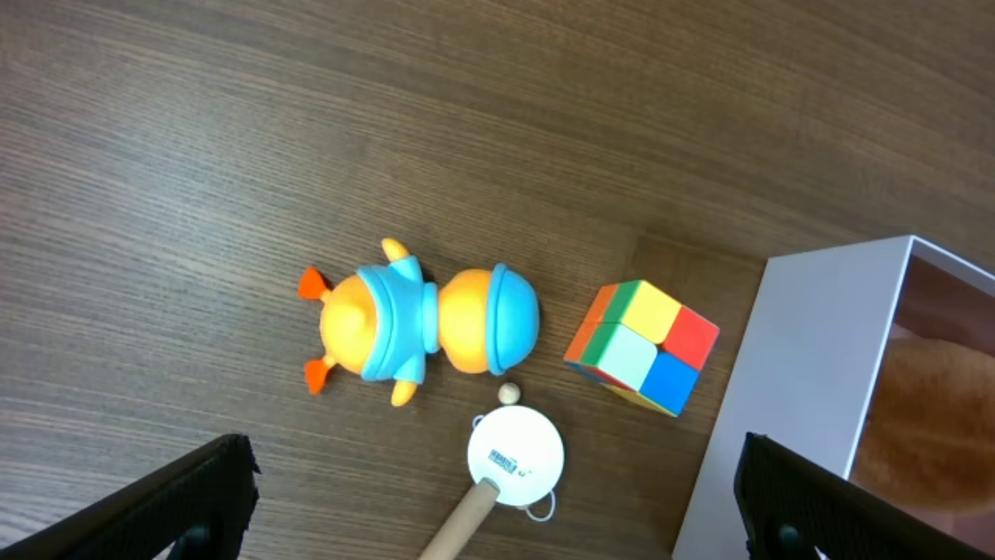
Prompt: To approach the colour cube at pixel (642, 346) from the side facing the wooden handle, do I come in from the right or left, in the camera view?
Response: Left.

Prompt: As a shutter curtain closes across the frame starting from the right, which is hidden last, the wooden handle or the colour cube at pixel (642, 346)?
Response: The wooden handle.

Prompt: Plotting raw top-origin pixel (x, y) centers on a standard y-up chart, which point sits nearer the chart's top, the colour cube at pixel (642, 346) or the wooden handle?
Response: The wooden handle.

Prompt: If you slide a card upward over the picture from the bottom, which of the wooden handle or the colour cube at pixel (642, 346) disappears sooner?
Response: The wooden handle.

